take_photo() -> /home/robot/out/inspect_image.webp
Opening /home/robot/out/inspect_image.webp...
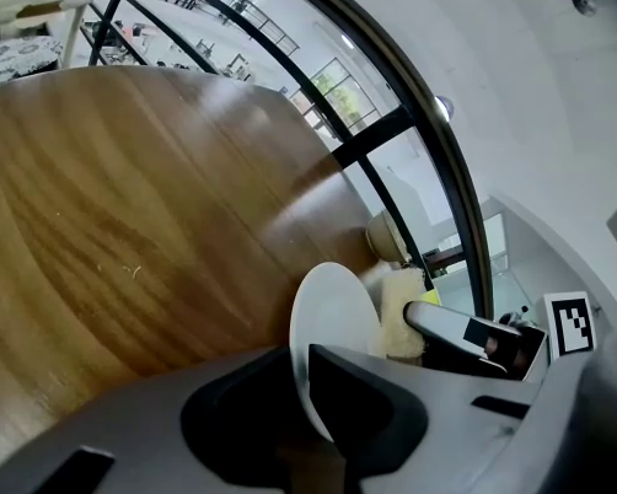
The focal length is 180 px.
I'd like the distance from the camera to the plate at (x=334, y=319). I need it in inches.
5.7 inches
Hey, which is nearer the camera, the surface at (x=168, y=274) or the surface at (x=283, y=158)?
the surface at (x=168, y=274)
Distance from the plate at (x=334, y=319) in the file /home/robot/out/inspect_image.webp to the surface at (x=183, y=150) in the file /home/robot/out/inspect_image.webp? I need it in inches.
6.6 inches
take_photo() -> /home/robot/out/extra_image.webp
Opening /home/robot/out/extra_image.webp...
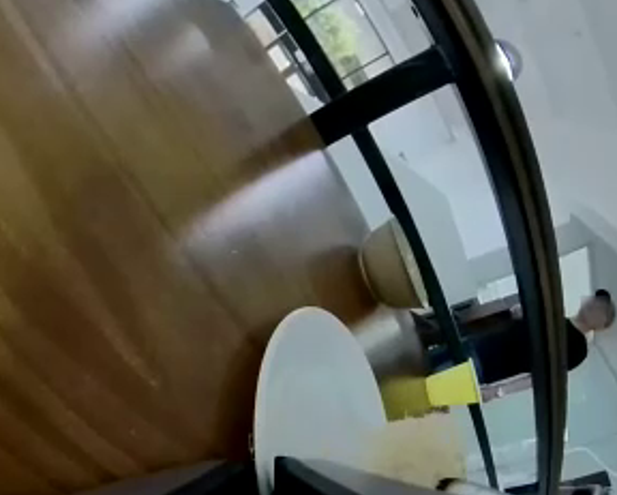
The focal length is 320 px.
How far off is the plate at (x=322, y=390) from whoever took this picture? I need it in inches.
5.7 inches
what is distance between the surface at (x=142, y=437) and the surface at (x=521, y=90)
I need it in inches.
179.8 inches
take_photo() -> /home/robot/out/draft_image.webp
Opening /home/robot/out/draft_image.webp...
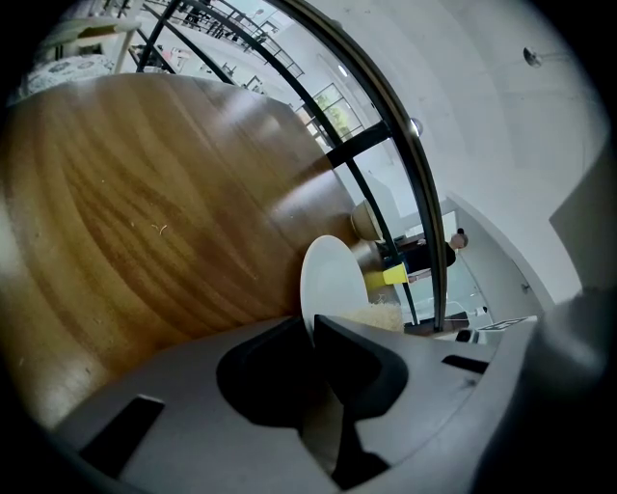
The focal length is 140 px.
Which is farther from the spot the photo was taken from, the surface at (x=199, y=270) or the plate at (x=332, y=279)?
the plate at (x=332, y=279)
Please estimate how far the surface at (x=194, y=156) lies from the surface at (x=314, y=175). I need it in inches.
8.0 inches
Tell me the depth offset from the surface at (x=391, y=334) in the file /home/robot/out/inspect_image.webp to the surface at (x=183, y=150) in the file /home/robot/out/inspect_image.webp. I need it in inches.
-2.4 inches
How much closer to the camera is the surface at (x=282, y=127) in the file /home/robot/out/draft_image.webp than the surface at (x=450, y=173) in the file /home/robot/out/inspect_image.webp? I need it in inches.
7.6 inches
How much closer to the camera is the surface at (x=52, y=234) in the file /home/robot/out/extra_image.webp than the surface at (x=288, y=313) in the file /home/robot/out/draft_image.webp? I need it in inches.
1.2 inches
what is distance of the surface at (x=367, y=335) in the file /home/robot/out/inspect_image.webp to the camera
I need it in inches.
6.2 inches
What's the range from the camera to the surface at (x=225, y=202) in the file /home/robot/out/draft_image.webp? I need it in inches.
3.5 inches
